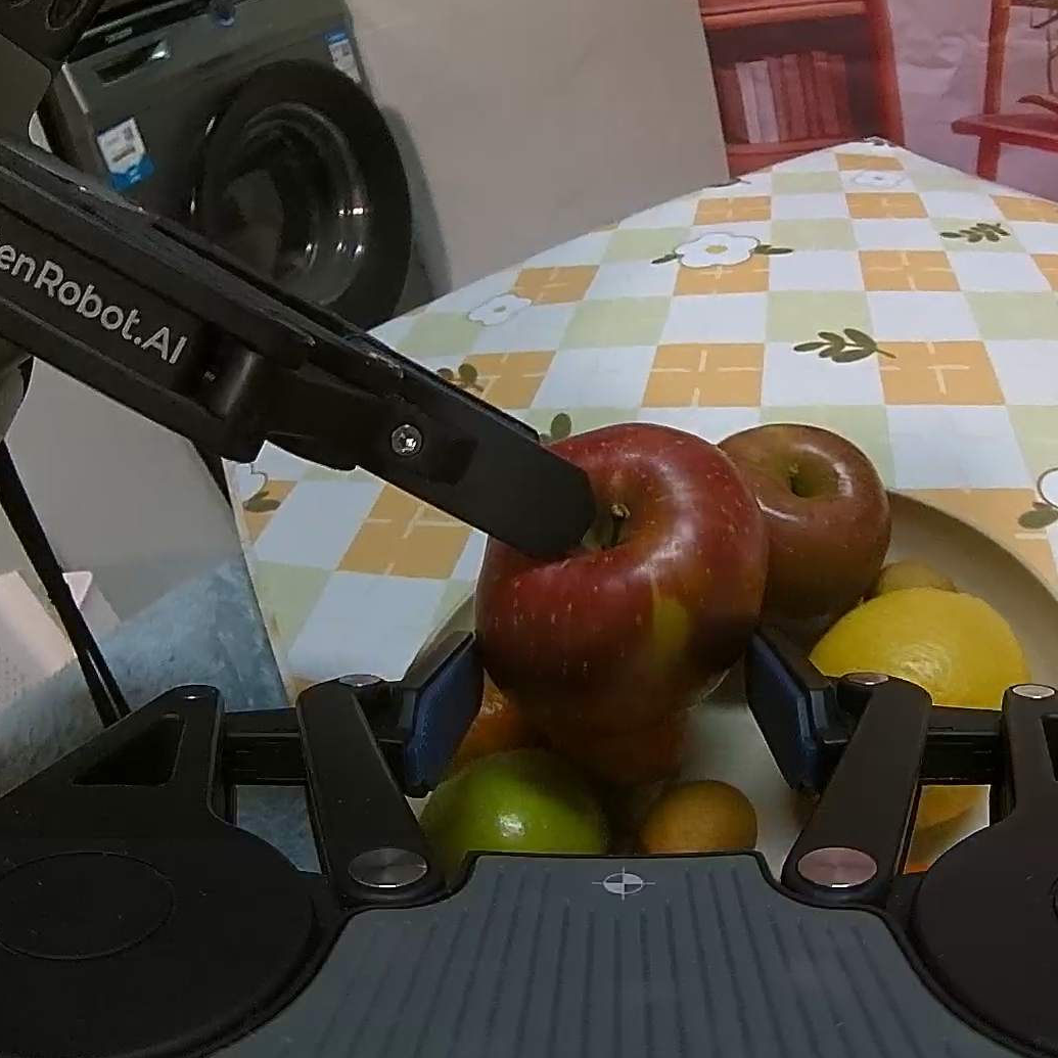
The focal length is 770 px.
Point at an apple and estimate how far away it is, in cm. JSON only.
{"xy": [611, 638], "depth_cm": 12.1}
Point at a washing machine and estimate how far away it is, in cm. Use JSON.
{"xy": [226, 107], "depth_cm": 82.9}
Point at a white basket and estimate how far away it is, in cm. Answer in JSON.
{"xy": [4, 643], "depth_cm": 60.2}
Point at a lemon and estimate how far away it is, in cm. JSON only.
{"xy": [947, 643], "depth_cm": 15.3}
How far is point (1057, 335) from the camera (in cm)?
32.7
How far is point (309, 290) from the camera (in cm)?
111.5
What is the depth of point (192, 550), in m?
0.943
